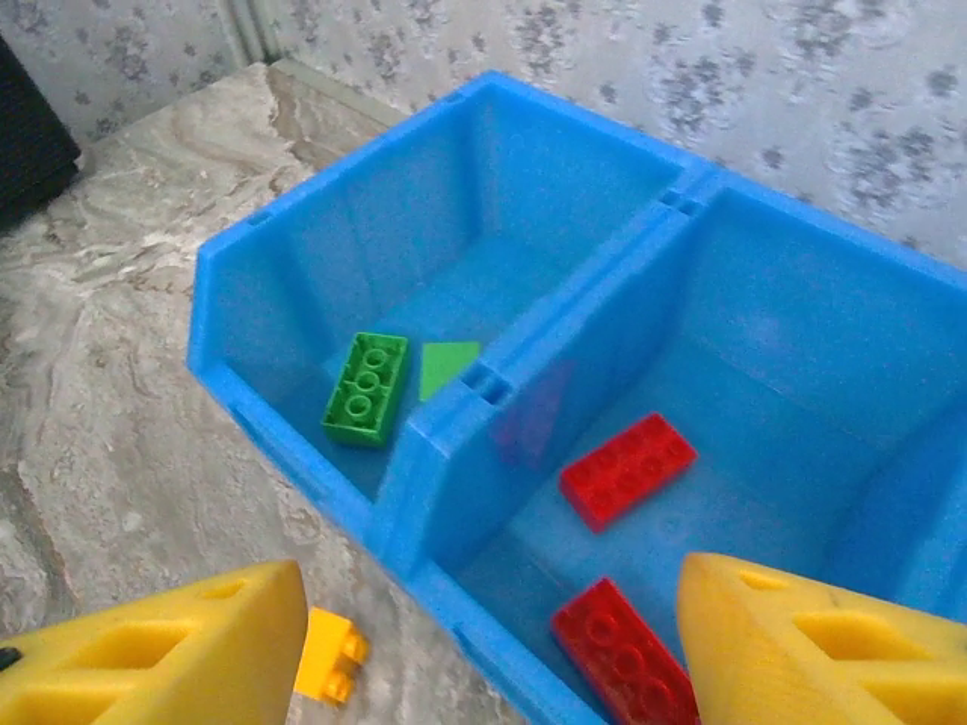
Question: do i go right to grab the green brick at (364,387)? (Y/N)
Answer: N.

Question: can u tell if the blue bin at (440,431) is left or right of gripper
Answer: Left.

Question: How far ahead along the tool axis is the blue bin at (440,431) from the TCP (centimeters)? Round it.
Answer: 11 cm.

Question: How much more forward travel do the fingers need to be level with the green brick at (364,387) (centimeters)? Round it.
Answer: 23 cm.

